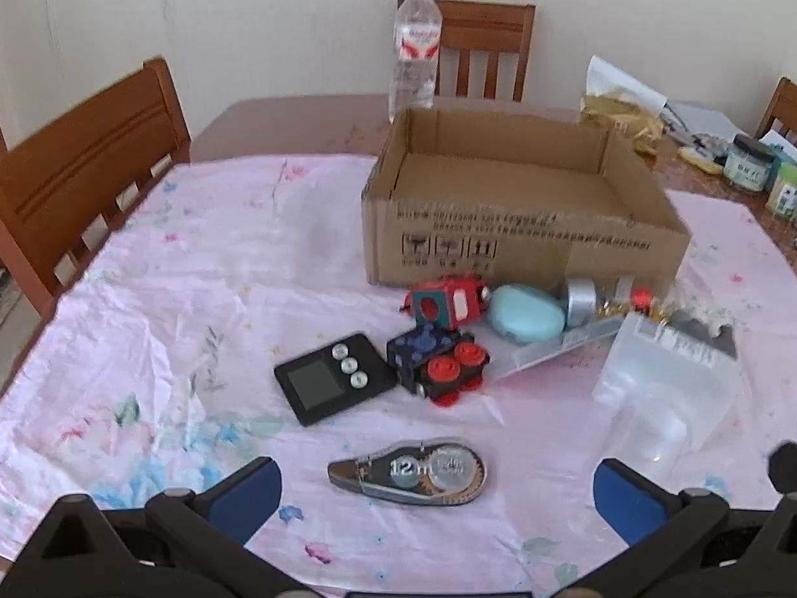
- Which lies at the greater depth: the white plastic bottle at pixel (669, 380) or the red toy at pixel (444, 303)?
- the red toy
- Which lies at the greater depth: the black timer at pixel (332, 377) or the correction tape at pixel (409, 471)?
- the black timer
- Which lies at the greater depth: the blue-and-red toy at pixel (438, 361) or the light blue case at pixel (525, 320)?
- the light blue case
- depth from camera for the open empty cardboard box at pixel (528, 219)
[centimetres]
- 32.3 centimetres
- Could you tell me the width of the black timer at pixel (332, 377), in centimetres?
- 6.9 centimetres
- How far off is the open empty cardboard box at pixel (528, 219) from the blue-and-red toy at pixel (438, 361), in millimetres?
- 122 millimetres
